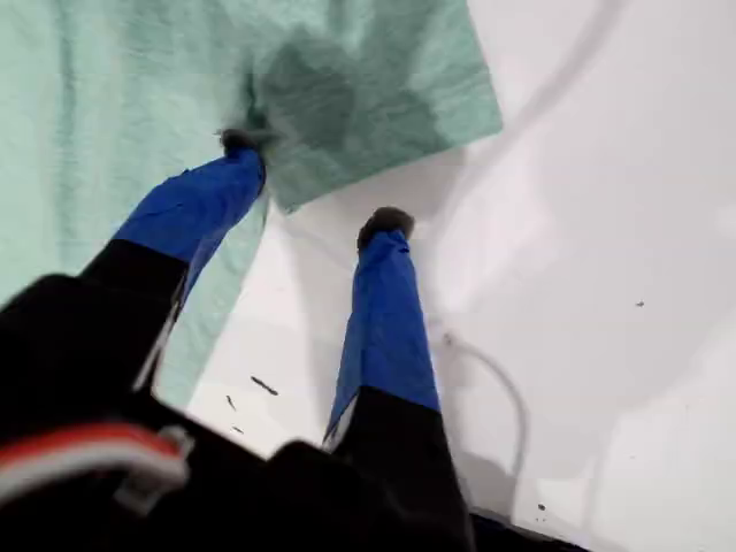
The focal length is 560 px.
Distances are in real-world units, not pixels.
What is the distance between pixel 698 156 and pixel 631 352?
0.077m

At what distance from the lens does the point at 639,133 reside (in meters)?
0.181

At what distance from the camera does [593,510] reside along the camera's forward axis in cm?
26.0

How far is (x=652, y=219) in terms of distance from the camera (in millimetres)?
192

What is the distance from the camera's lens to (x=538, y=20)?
169 millimetres

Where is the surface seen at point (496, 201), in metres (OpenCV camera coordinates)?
(0.048, -0.027, 0.204)

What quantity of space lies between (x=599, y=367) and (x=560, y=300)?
0.111 ft

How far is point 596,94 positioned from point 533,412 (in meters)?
0.133

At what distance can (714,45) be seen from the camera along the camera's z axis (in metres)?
0.163

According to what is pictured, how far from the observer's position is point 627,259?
20.1 cm

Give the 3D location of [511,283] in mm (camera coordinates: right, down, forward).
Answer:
(56, 3, 217)

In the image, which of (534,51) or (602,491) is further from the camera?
(602,491)

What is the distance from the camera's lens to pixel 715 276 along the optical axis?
19.6 cm

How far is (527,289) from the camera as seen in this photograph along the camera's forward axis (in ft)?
0.711

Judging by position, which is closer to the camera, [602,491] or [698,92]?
[698,92]

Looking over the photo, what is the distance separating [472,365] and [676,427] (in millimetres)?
84

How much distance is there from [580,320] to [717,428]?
0.071m

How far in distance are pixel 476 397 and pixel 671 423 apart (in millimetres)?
76

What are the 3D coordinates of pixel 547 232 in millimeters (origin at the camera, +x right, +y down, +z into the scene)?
(66, -16, 204)

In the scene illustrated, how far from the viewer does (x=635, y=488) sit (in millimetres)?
248
